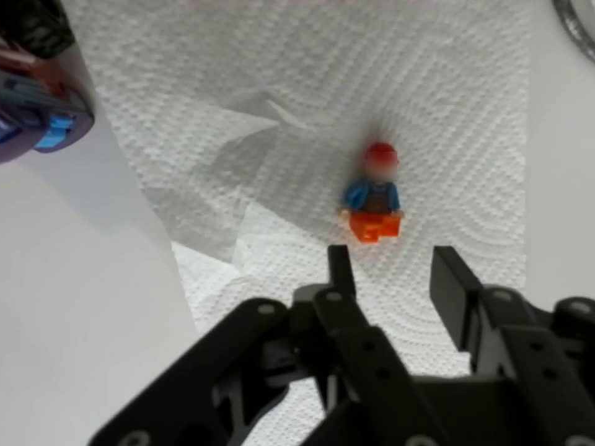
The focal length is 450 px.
measured distance point 48,334 to the flat paper towel sheet at 463,142:
7.5 inches
point 16,249 distance from viewpoint:
7.1 inches
real distance point 295,209 to point 496,236:
3.7 inches
